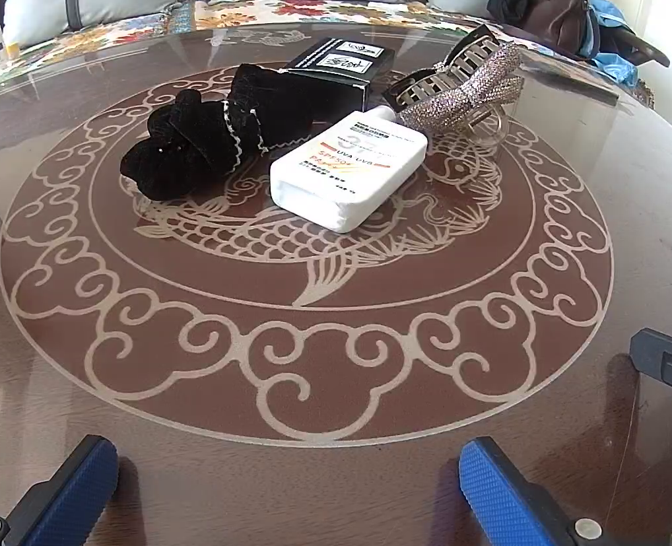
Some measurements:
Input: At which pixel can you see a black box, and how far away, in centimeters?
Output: (340, 65), 23.6 cm
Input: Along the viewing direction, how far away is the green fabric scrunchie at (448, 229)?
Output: I'd need a view that shows the green fabric scrunchie, and this one doesn't.
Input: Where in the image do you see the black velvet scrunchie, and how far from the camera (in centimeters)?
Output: (218, 138), 17.1 cm
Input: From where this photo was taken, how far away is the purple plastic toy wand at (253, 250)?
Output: I'd need a view that shows the purple plastic toy wand, and this one doesn't.
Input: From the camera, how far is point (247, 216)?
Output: Point (247, 216) is at a depth of 17.9 cm.
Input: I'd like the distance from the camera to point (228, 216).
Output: Looking through the camera, point (228, 216) is about 17.8 cm away.
